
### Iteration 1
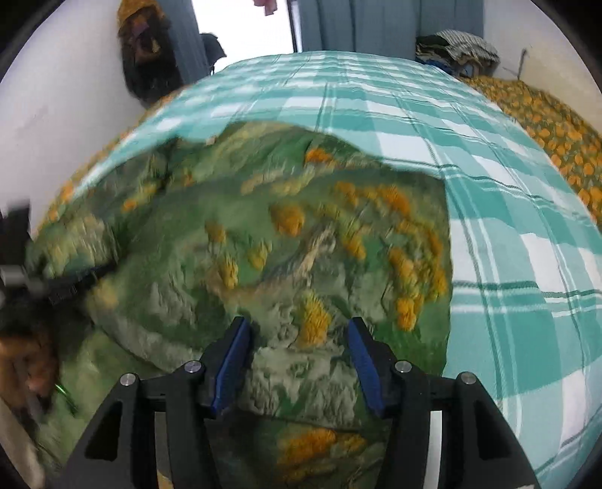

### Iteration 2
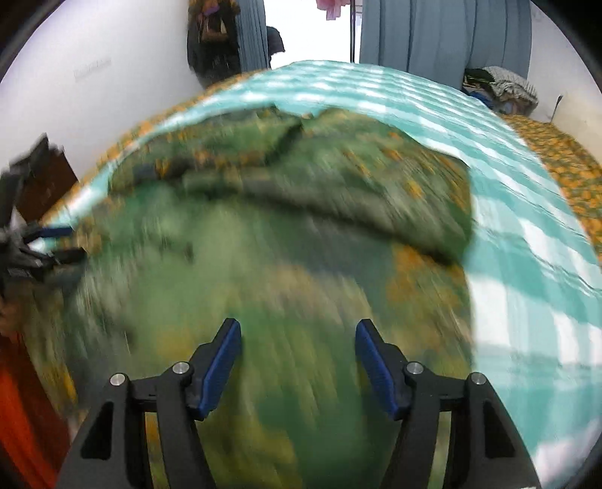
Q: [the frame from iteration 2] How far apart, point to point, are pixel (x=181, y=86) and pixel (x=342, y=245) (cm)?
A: Roughly 253.7 cm.
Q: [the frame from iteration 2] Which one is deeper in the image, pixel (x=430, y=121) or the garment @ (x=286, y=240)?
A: Pixel (x=430, y=121).
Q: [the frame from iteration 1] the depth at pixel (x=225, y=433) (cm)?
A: Roughly 9.2 cm.
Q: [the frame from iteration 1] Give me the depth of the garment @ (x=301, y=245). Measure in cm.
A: Roughly 13.2 cm.
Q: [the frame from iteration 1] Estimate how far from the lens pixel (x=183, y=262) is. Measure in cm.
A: Roughly 14.0 cm.
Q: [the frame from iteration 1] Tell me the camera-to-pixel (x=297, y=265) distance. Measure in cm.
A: Roughly 12.6 cm.
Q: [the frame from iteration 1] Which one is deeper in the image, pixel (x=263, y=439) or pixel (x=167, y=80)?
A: Pixel (x=167, y=80).
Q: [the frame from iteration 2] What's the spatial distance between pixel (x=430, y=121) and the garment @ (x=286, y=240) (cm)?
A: Roughly 54.7 cm.
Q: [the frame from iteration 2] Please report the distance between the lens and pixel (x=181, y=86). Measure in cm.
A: Roughly 161.7 cm.
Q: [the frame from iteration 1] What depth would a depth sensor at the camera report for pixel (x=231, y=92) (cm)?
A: Roughly 52.2 cm.
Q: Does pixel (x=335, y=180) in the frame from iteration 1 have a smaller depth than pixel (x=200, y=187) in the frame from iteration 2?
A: Yes.
